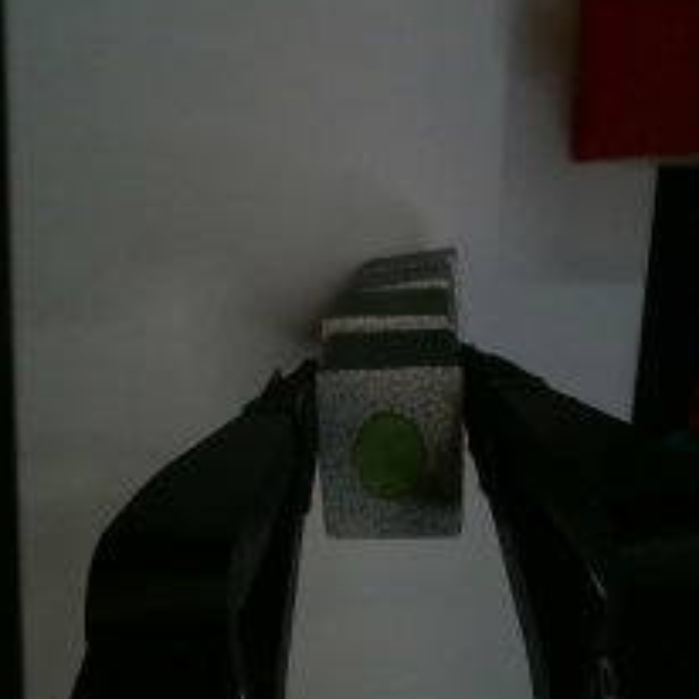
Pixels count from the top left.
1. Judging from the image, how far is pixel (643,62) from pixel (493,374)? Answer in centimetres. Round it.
~14 centimetres.
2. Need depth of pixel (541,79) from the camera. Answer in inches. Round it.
~9 inches.
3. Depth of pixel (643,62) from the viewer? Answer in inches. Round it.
~8 inches.
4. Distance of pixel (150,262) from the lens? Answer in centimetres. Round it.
~20 centimetres.
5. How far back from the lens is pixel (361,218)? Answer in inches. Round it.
~8 inches.
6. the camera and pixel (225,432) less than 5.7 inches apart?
Yes.
